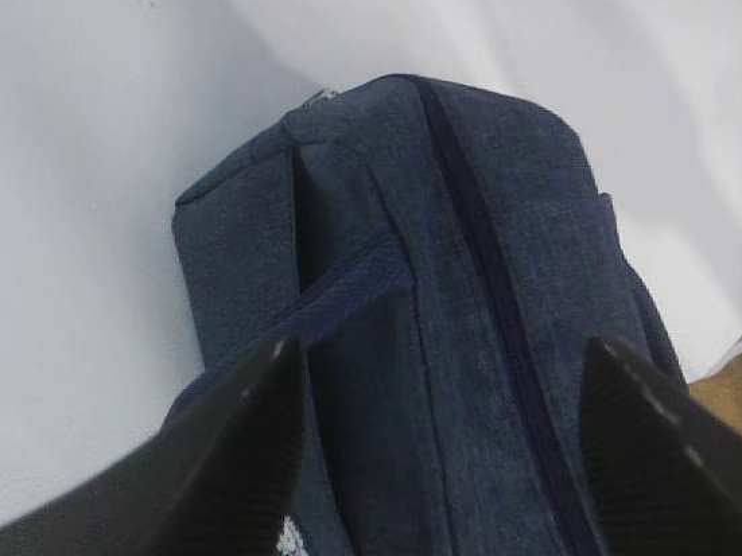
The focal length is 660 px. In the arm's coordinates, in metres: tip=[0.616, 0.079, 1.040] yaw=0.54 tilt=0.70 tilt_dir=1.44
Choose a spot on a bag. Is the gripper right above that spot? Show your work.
Bag: pixel (539, 247)
Going straight down, the gripper lands at: (211, 349)
Error right in the image ≈ 0.070 m
Error up in the image ≈ 0.039 m
Image right, in the arm's axes = (cos(yaw), sin(yaw)) = (cos(0.54), sin(0.54)) = (0.858, 0.514)
Image up, in the arm's axes = (-sin(yaw), cos(yaw)) = (-0.514, 0.858)
Move = error right × image right + error up × image up = 0.070 × (0.858, 0.514) + 0.039 × (-0.514, 0.858) = (0.040, 0.069) m
New position = tip + move = (0.616, 0.079) + (0.040, 0.069) = (0.656, 0.148) m
Distance to move = √(0.040² + 0.069²) = 0.080 m
Lined up (within 0.02 m)? 0.080 ≥ 0.02, so no
